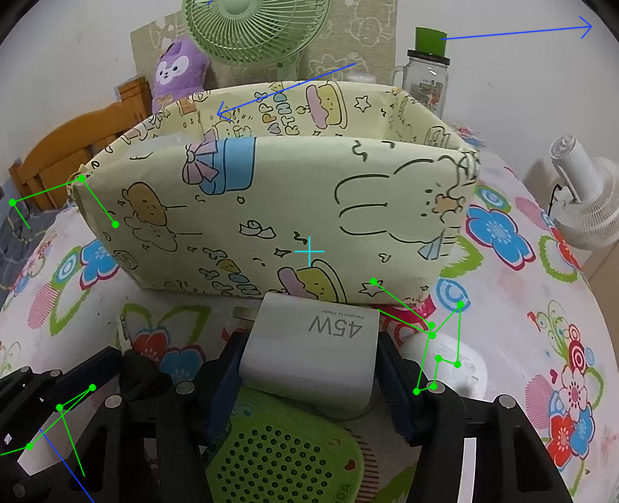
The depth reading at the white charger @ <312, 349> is 101 mm.
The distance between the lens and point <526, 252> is 175 mm.
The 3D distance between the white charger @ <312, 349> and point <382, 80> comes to 553 mm.
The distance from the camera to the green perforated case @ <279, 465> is 82 mm.
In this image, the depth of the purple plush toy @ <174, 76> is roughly 367 mm.
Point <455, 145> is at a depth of 88 mm.
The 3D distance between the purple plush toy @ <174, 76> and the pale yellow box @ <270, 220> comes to 498 mm.
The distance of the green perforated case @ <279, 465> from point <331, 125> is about 239 mm.
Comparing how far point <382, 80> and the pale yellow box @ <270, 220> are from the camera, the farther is point <382, 80>.
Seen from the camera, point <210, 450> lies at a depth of 85 mm.
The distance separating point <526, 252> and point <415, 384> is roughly 200 mm.
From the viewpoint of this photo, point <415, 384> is 73 mm away.
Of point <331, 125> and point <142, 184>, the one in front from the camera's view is point <142, 184>.
